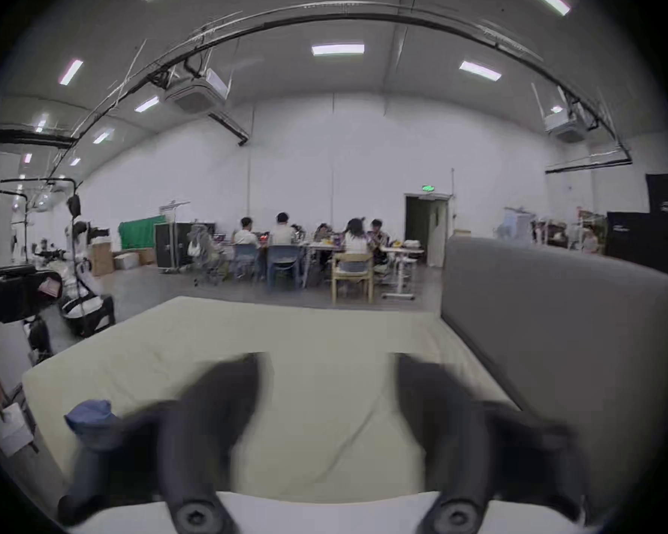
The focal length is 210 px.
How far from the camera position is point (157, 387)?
0.501m

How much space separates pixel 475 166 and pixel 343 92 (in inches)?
188.78

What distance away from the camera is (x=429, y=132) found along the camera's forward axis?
5.322 metres

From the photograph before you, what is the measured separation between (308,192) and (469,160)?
5.219m

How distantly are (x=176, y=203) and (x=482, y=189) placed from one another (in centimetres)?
1048.0

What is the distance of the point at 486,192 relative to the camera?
18.112 ft

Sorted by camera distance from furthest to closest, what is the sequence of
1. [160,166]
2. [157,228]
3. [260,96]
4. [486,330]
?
[160,166], [260,96], [157,228], [486,330]

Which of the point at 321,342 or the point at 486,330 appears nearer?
the point at 486,330

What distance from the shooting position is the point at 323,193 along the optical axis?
231.12 inches

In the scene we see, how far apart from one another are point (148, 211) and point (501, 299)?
10.115 metres

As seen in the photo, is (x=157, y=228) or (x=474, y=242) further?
(x=157, y=228)

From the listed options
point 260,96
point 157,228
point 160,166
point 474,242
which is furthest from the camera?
point 160,166

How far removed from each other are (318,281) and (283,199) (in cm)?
306.9

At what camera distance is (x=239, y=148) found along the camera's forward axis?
5.738 metres

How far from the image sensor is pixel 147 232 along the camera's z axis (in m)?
6.124

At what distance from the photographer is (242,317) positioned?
3.931 feet

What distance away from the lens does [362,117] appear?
5.393m

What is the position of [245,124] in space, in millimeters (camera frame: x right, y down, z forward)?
(-2865, -4661, 5585)

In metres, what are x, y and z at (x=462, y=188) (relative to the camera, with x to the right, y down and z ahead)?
(3.988, -2.409, 5.569)

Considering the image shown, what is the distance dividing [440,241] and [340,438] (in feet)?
22.419

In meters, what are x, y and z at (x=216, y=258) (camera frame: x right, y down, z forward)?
(-2.257, -0.168, 3.728)

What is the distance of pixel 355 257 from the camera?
2856mm

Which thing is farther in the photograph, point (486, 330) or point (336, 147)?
point (336, 147)
